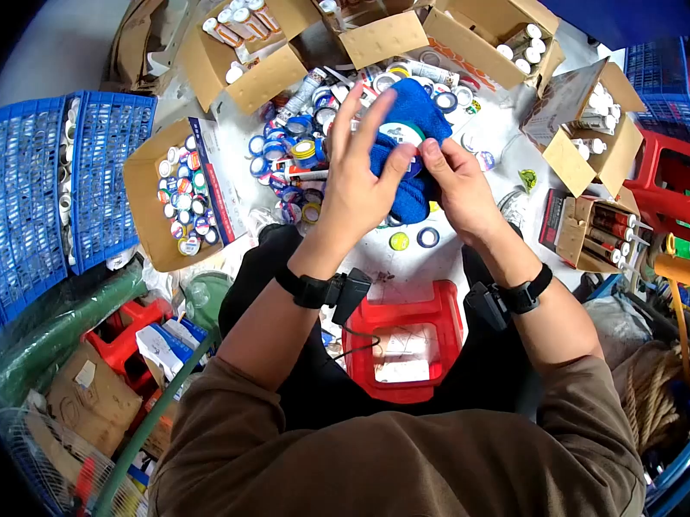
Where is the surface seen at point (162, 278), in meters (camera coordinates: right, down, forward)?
(-0.825, 0.090, 0.987)

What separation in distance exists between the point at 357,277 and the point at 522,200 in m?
0.727

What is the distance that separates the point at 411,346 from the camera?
1035mm

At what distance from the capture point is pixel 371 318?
0.801 metres

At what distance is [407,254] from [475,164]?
631mm

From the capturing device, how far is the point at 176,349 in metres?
0.876

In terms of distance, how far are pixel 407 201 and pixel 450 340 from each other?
0.535m

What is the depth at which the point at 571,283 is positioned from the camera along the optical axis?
2.786 feet

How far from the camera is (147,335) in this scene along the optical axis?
838 millimetres

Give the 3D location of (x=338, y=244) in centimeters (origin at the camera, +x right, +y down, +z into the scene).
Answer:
(-0.7, -1.5, 28.0)

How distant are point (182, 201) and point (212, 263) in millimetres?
288

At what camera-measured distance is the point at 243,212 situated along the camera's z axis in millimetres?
872

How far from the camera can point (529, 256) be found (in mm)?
245

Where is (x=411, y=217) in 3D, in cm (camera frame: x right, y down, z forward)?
(7.8, -4.9, 30.4)

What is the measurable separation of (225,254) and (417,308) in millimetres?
775

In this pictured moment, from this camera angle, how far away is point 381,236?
857mm

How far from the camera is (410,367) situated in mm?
1084
